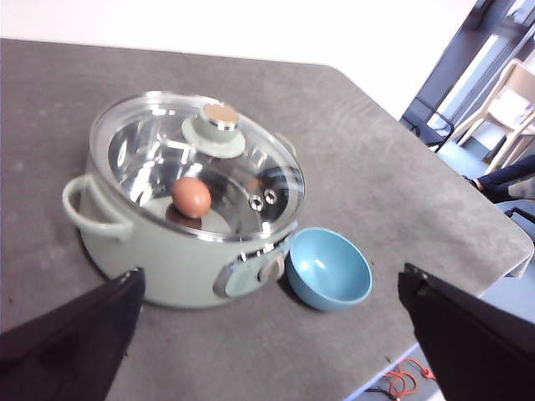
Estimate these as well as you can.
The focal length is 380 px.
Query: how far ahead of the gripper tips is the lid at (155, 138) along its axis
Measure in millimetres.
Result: 334
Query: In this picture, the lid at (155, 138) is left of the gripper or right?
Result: left
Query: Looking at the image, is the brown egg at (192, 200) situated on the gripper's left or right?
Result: left
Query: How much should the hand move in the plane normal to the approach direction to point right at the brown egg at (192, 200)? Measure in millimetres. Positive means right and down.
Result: -96, 84
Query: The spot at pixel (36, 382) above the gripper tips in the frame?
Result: no
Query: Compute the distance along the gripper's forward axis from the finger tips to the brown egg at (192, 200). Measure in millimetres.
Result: 306
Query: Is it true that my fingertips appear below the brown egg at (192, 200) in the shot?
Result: yes
